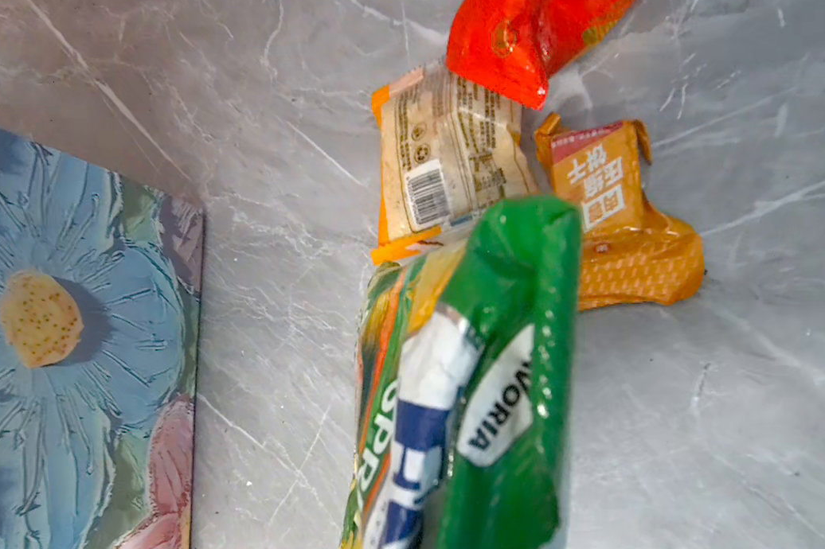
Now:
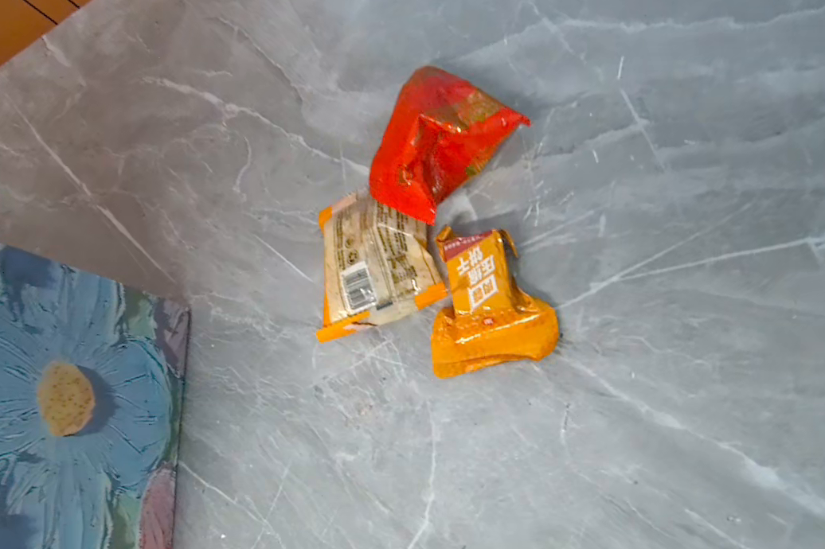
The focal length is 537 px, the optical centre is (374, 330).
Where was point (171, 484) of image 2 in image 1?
[189, 419]
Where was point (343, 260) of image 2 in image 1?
[409, 157]
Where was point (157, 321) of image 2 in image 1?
[163, 224]
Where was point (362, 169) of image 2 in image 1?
[433, 35]
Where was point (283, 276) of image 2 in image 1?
[323, 176]
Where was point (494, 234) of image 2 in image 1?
[625, 126]
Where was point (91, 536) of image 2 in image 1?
[88, 485]
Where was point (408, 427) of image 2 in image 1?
hidden
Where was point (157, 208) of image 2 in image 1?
[166, 85]
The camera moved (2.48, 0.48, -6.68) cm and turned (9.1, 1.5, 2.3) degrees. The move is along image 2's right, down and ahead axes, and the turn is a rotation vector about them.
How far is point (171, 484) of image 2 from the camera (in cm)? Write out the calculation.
Same point in image 1: (189, 419)
Lens distortion: small, but non-square pixels can throw off triangulation
Depth ≈ 37.1 cm
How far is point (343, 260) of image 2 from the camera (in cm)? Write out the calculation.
Same point in image 1: (409, 157)
Lens distortion: small, but non-square pixels can throw off triangulation
Depth ≈ 31.3 cm
